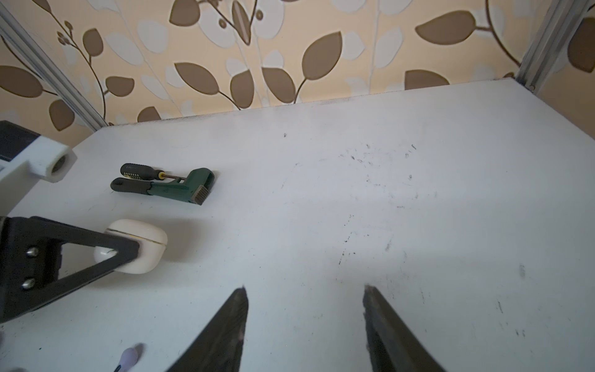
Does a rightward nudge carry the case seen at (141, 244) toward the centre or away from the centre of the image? toward the centre
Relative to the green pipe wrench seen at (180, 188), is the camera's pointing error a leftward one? no
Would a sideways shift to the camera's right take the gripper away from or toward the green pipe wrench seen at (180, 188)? away from
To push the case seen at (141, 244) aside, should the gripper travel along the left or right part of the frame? left
